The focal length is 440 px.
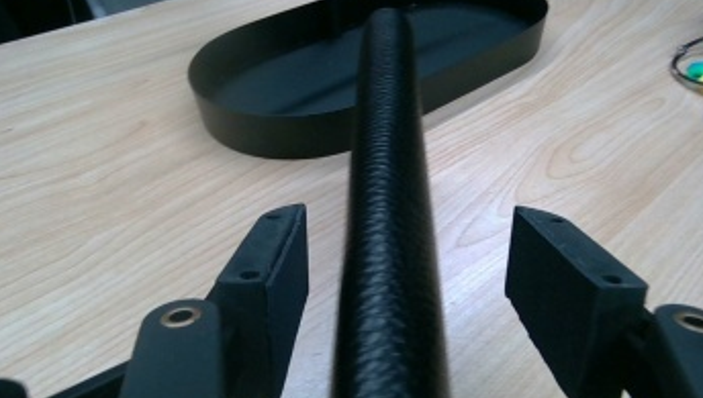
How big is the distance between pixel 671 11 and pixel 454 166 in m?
0.321

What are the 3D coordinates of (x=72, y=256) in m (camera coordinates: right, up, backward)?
(-0.138, -0.028, -0.220)

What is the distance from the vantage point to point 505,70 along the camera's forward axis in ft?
1.080

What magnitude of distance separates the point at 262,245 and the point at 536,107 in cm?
26.5

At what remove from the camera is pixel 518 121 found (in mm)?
286

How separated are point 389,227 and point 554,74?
0.954ft

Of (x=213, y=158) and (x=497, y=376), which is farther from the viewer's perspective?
(x=213, y=158)

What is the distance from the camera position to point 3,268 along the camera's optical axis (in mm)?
217

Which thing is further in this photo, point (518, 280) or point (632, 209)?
point (632, 209)

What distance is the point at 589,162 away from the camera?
251 millimetres

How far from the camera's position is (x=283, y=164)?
266 mm

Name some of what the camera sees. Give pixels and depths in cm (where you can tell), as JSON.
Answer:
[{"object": "black textured case", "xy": [389, 174]}, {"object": "black oval tray", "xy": [270, 135], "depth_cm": 25.8}]

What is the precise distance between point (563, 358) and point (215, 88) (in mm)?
307

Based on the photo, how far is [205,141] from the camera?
0.289m

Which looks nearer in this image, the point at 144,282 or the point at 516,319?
the point at 516,319

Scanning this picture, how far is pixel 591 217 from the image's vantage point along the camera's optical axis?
0.717ft

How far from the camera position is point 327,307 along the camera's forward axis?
190 mm

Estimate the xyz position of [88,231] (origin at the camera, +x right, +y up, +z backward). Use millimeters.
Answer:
(-137, -17, -233)
